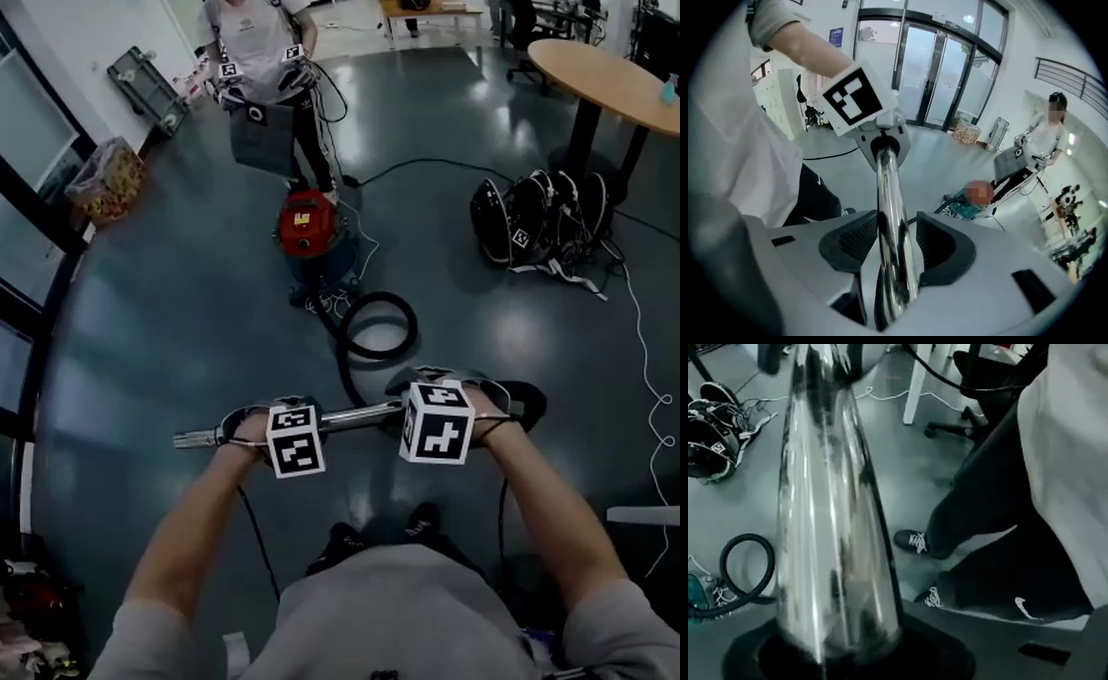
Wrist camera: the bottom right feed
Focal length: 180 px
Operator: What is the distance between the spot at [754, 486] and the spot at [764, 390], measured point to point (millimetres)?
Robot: 1070 mm
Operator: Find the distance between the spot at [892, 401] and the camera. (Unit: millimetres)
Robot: 1316 mm
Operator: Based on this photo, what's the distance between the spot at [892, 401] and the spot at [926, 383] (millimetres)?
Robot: 429 mm
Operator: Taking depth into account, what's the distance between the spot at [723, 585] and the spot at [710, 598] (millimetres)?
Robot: 104 mm
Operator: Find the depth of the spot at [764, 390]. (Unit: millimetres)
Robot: 1190 mm
